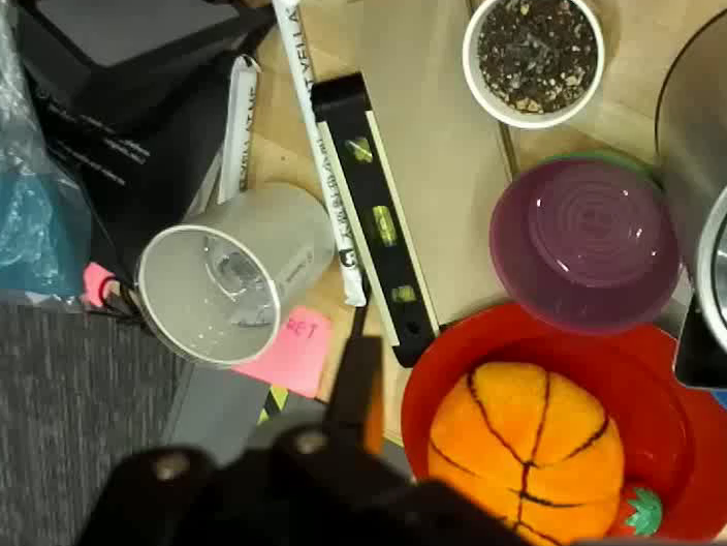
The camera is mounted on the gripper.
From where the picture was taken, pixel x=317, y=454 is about 11.0 centimeters away.
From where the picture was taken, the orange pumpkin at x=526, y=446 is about 48.7 centimeters away.
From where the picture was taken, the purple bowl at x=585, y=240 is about 48.8 centimeters away.
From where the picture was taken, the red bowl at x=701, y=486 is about 53.5 centimeters away.
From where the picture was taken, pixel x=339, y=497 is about 9.9 centimeters away.
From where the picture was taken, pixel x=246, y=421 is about 194.5 centimeters away.
